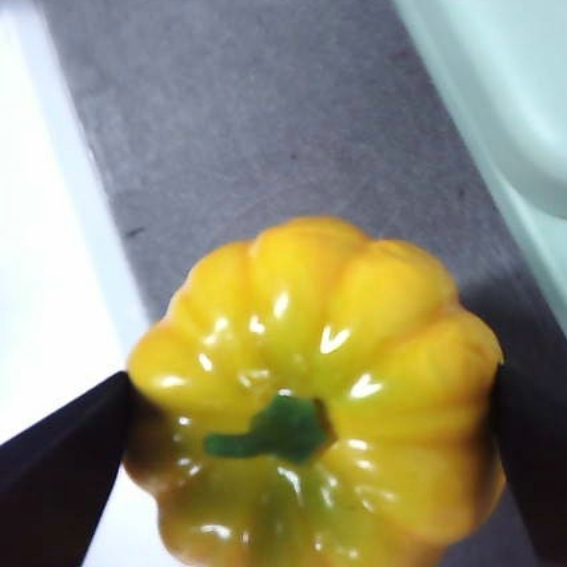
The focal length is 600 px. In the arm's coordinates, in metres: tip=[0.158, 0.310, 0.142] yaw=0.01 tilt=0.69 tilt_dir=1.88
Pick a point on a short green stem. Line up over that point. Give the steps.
Short green stem: pixel (288, 430)
Where the gripper would land: (314, 389)
Gap right in the picture ≈ -0.001 m
Gap up in the picture ≈ -0.007 m
Picture right, in the arm's axes = (cos(yaw), sin(yaw)) = (cos(0.01), sin(0.01)) = (1.000, 0.010)
Picture up, in the arm's axes = (-sin(yaw), cos(yaw)) = (-0.010, 1.000)
Move = gap right · picture right + gap up · picture up = -0.001 · (1.000, 0.010) + (-0.007) · (-0.010, 1.000) = (-0.001, -0.007) m
New position = tip + move = (0.158, 0.310) + (-0.001, -0.007) = (0.157, 0.303) m
Distance to move = √((-0.001)² + (-0.007)²) = 0.007 m
Lined up to begin with (within 0.02 m)? 0.007 < 0.02, so yes
